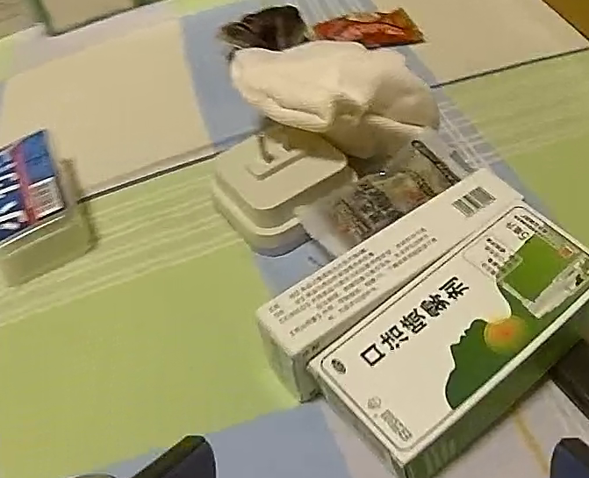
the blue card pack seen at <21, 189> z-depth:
13.4 in
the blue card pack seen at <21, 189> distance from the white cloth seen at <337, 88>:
7.0 in
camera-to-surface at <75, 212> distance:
13.2 in
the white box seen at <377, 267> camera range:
10.2 in
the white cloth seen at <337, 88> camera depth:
12.4 in
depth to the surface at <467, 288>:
9.7 in
